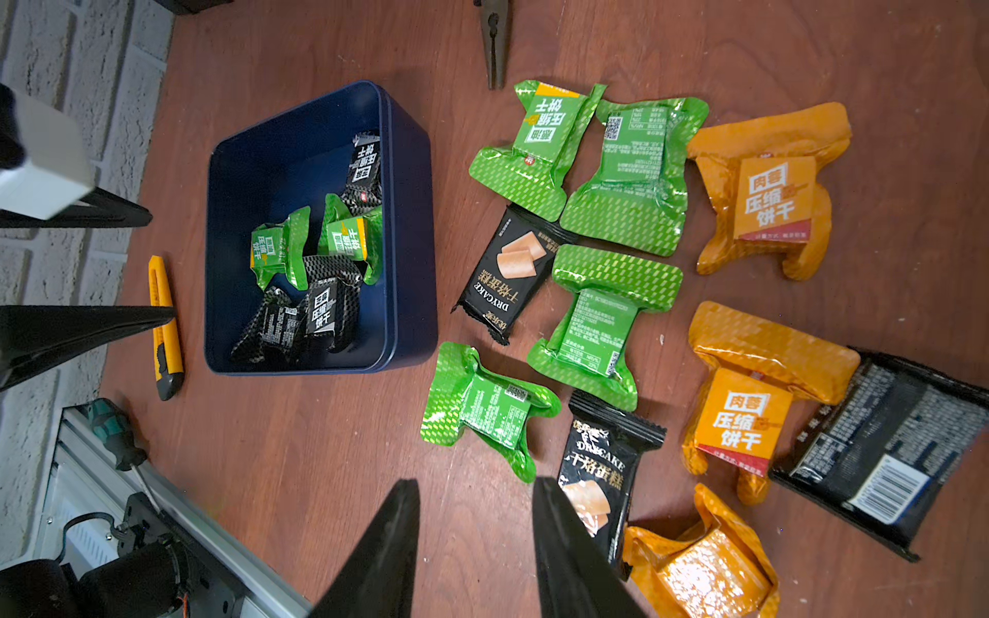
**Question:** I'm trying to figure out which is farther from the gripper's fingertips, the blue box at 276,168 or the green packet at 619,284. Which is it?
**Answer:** The blue box.

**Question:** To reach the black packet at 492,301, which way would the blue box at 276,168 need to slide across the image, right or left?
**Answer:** Right.

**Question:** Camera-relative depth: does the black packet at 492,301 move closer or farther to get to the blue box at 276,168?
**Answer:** Farther.

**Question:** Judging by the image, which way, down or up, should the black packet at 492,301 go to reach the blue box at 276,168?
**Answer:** Up.

